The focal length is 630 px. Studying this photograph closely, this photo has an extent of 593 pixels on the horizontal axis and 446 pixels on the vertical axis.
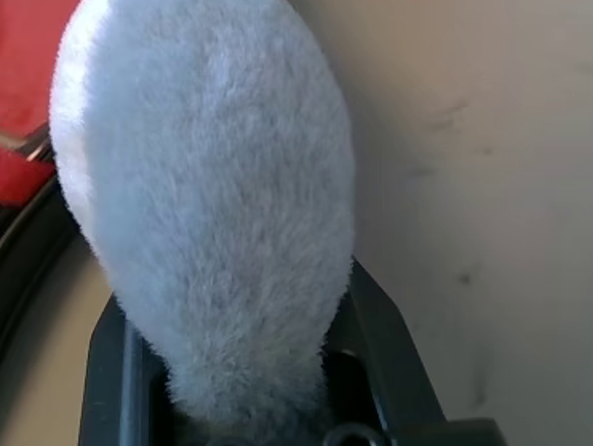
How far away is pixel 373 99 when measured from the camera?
0.540 feet

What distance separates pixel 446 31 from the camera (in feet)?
0.545

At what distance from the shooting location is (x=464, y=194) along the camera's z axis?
16.1 cm

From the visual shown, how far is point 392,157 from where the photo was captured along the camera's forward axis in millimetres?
163

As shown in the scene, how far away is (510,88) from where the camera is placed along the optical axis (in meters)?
0.164

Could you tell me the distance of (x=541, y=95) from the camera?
0.163 metres

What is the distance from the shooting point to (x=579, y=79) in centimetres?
16.4

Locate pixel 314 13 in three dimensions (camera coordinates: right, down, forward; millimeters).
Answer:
(5, -57, 169)

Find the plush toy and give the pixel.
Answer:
[214,152]

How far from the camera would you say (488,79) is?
164 mm
